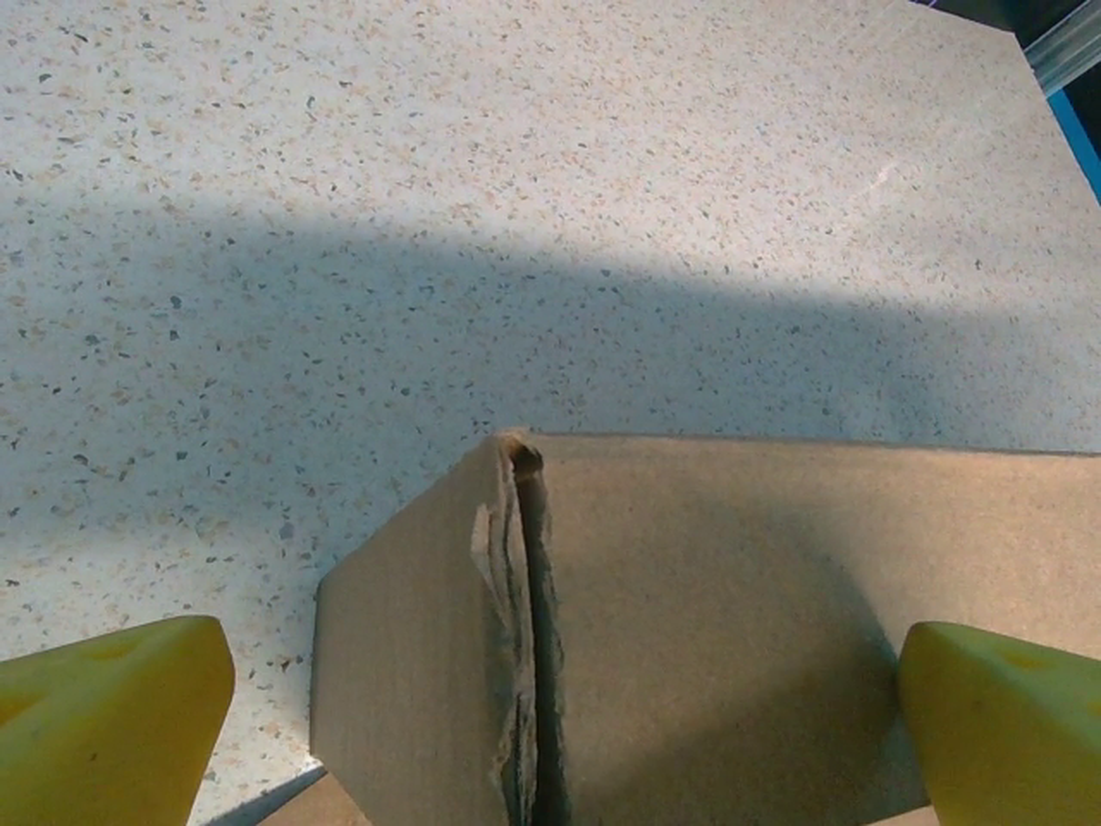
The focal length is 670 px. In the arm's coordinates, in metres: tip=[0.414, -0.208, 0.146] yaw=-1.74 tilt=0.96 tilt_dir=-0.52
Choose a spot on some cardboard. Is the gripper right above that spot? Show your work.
Cardboard: pixel (606, 628)
Where the gripper would land: (559, 658)
Gap right in the picture: about -0.004 m
Gap up in the picture: about 0.002 m
Picture right, in the arm's axes = (cos(yaw), sin(yaw)) = (cos(-1.74), sin(-1.74)) = (-0.168, -0.986)
Picture up, in the arm's axes = (-sin(yaw), cos(yaw)) = (0.986, -0.168)
Move = gap right * picture right + gap up * picture up = -0.004 * (-0.168, -0.986) + 0.002 * (0.986, -0.168) = (0.003, 0.004) m
Target = tip + move = (0.414, -0.208) + (0.003, 0.004) = (0.417, -0.204) m
Distance to move = sqrt(0.003^2 + 0.004^2) = 0.005 m
Lined up (within 0.02 m)? 0.005 < 0.02, so yes
